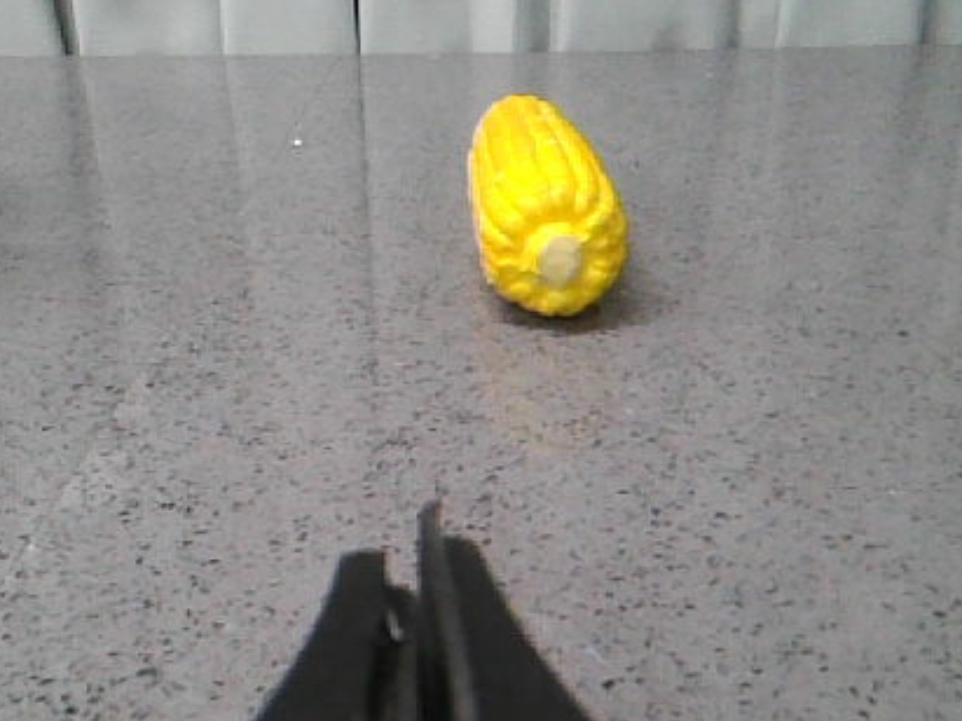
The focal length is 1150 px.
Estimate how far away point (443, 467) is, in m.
0.302
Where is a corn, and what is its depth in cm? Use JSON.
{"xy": [546, 211], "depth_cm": 35.8}
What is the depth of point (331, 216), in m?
0.480
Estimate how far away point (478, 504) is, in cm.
28.6
